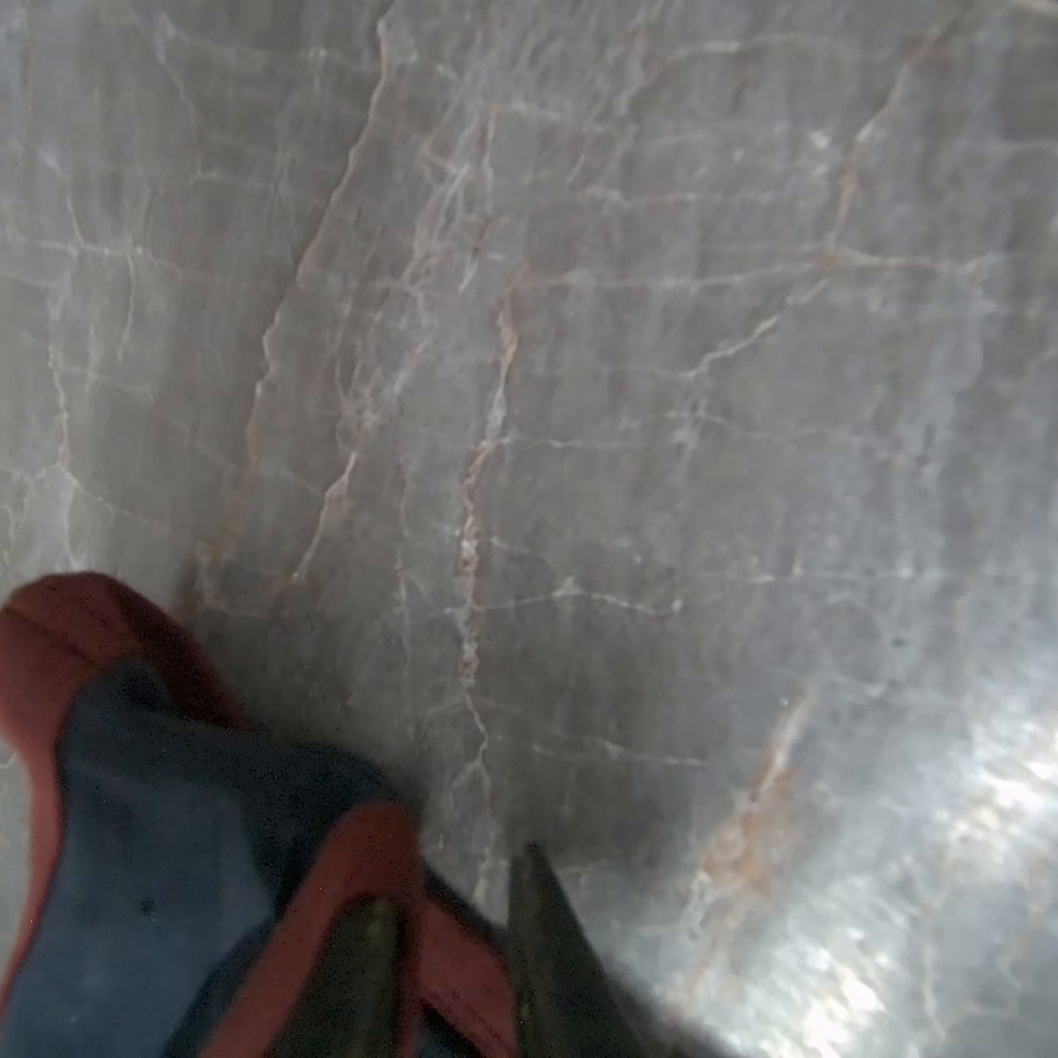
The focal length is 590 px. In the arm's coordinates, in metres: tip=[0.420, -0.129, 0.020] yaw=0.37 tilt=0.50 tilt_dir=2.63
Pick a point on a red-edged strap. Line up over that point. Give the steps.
Red-edged strap: at (367, 857)
Spot straight below the gripper: (469, 833)
Offset right in the image ≈ -0.009 m
Offset up in the image ≈ 0.007 m, ignoring height (the point only appears below the landing spot because of the viewpoint)
Image right, in the arm's axes = (cos(yaw), sin(yaw)) = (cos(0.37), sin(0.37)) = (0.932, 0.362)
Image up, in the arm's axes = (-sin(yaw), cos(yaw)) = (-0.362, 0.932)
Move = offset right × image right + offset up × image up = -0.009 × (0.932, 0.362) + 0.007 × (-0.362, 0.932) = (-0.011, 0.003) m
Goal = tip + move = (0.420, -0.129) + (-0.011, 0.003) = (0.409, -0.126) m
Length of the move = √((-0.011)² + 0.003²) = 0.011 m
Lined up to begin with (within 0.02 m)? 0.011 < 0.02, so yes
